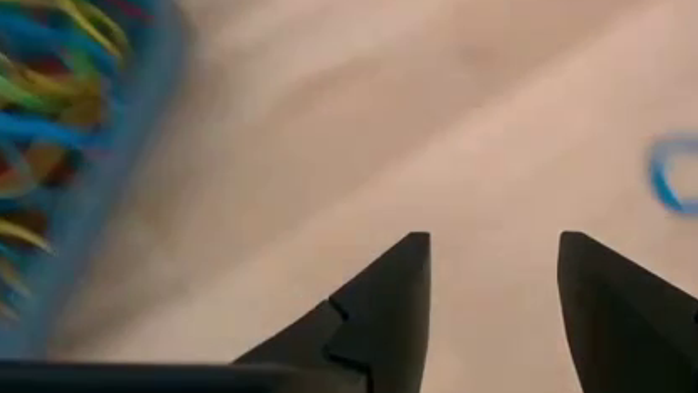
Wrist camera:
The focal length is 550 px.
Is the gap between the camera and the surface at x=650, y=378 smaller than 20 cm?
yes
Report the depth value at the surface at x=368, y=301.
approx. 7.6 cm
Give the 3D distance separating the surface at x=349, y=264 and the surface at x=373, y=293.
approx. 16.6 cm
